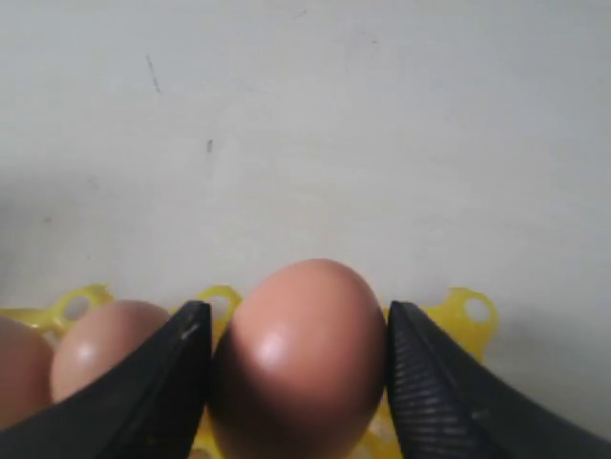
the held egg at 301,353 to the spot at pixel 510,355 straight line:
144 mm
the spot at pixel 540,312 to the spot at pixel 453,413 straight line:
165 mm
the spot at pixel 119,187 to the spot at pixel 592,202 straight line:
238 mm
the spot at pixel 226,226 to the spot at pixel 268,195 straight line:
26 mm
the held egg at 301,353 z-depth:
102 mm
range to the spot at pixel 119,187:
232 mm
